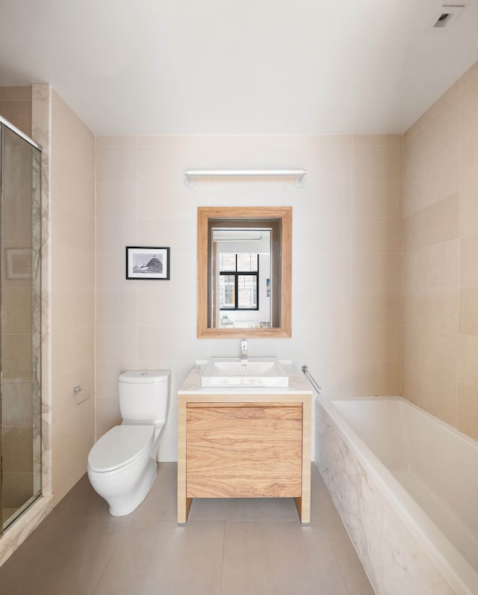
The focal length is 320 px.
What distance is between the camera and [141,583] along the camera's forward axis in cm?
140

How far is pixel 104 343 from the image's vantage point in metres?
2.36

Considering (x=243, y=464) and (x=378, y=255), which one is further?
(x=378, y=255)

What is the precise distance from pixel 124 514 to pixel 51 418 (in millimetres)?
692

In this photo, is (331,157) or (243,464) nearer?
(243,464)

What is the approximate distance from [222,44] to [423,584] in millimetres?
2257

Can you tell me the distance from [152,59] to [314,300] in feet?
5.69

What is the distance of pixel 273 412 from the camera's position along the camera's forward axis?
177 centimetres

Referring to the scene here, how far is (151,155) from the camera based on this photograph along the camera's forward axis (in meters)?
2.35

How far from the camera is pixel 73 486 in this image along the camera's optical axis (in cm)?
207

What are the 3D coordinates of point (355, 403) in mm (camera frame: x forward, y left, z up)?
(2238, -814, -741)

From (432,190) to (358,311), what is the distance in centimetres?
91

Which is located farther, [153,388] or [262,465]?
[153,388]

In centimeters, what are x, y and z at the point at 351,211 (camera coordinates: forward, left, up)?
(234, -82, 63)

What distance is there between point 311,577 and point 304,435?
0.59m

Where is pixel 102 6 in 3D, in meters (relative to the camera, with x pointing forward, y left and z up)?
(1.30, 0.55, 1.18)

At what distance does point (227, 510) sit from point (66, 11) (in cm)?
260

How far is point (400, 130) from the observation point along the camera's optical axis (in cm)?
229

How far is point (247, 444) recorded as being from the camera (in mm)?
1766

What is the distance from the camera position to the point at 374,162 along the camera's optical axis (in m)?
2.33

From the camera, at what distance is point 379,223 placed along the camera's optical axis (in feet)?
7.68
